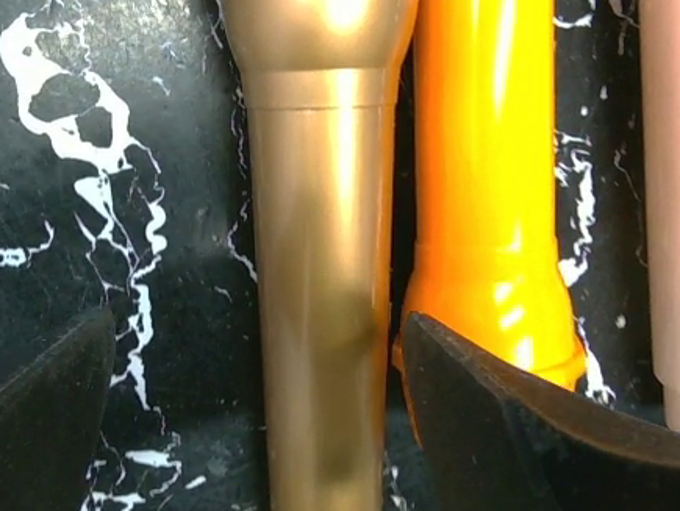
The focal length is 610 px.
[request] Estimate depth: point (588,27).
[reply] 0.192 m
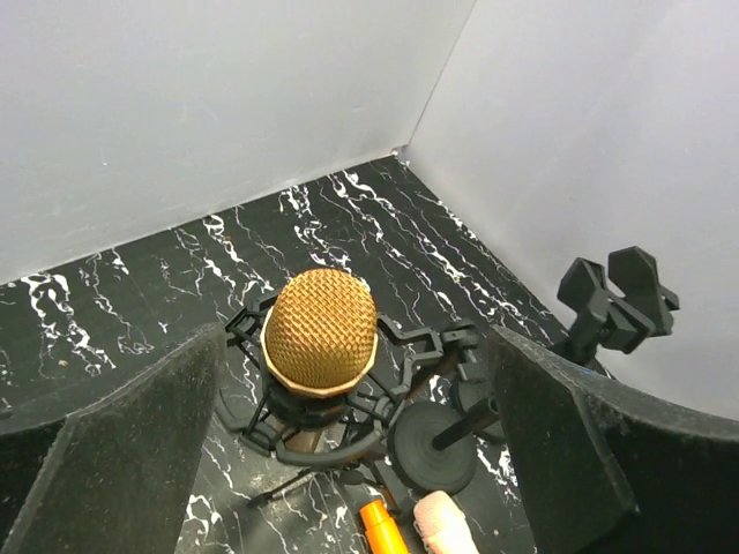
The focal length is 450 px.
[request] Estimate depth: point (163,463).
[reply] 0.104 m
